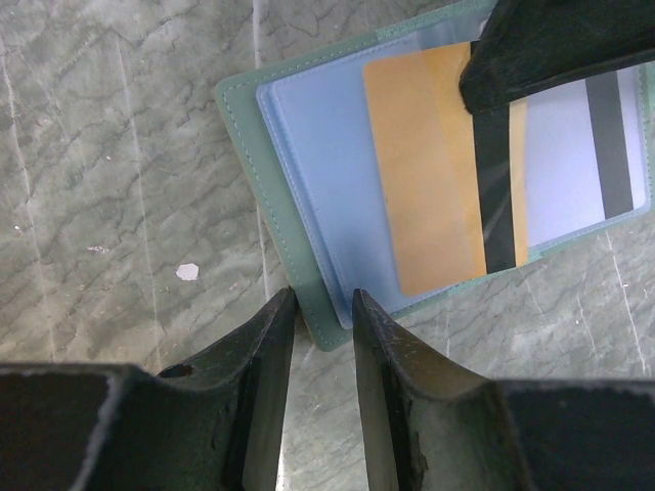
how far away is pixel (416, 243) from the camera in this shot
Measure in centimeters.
about 15.0 cm
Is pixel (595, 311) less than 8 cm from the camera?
no
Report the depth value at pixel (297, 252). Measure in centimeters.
about 14.4 cm
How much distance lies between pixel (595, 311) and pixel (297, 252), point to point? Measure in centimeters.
about 14.4 cm
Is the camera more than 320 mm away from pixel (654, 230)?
no
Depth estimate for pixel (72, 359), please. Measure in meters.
about 0.142 m
